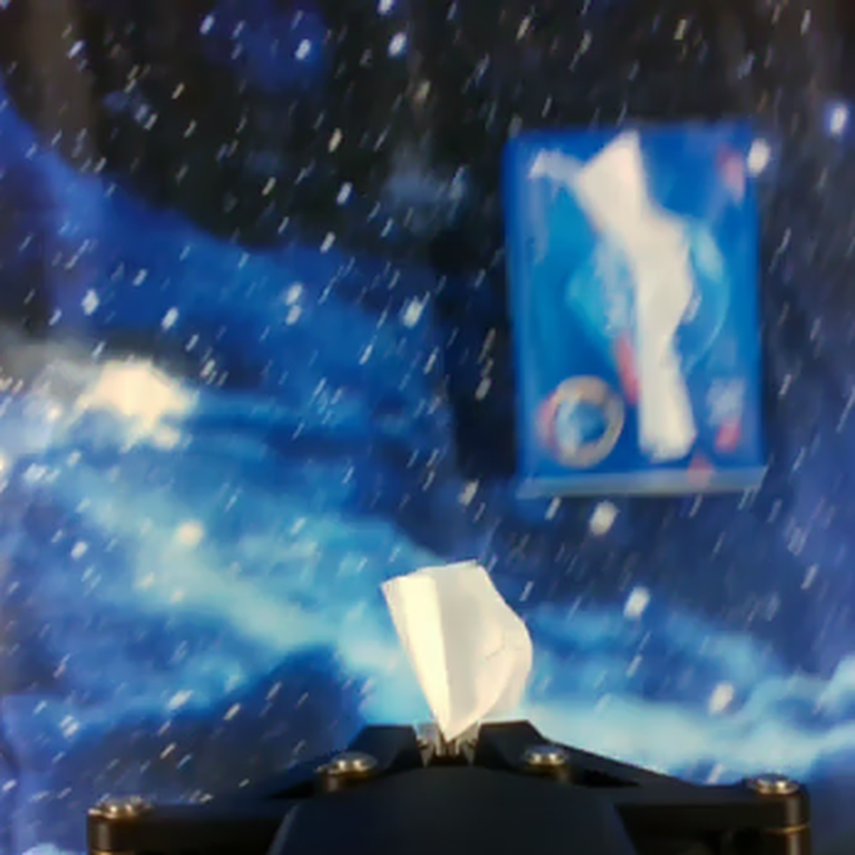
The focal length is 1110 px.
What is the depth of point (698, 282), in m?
0.417
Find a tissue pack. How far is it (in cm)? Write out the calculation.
Pixel: (629, 198)
Edges: (634, 129), (634, 491)
Apparent size = 491 - 129 = 362 px
Actual size ~ 13.6 cm
Distance = focal length * actual size / apparent size = 1110 * 13.6 / 362 = 41.7 cm
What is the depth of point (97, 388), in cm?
47.1
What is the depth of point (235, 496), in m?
0.471
